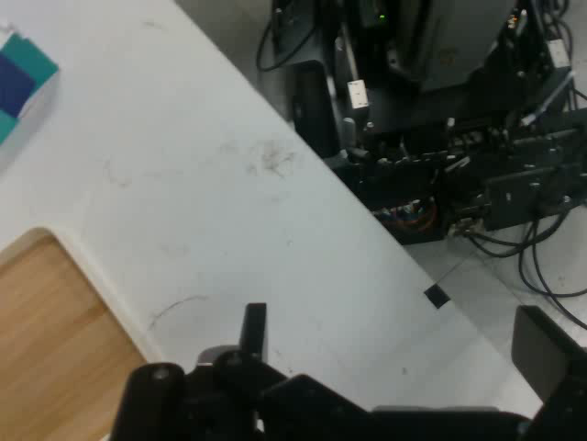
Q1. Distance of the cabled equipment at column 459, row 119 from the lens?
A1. approx. 30.8 inches

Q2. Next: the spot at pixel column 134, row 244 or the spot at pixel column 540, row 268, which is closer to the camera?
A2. the spot at pixel column 134, row 244

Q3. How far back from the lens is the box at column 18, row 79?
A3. approx. 19.4 inches

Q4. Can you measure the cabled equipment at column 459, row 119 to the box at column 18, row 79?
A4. approx. 21.8 inches

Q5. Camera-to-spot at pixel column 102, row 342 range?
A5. approx. 18.7 inches

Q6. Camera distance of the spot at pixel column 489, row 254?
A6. approx. 38.4 inches

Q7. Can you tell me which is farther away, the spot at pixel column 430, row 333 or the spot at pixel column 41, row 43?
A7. the spot at pixel column 41, row 43

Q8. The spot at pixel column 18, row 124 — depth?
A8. approx. 20.7 inches

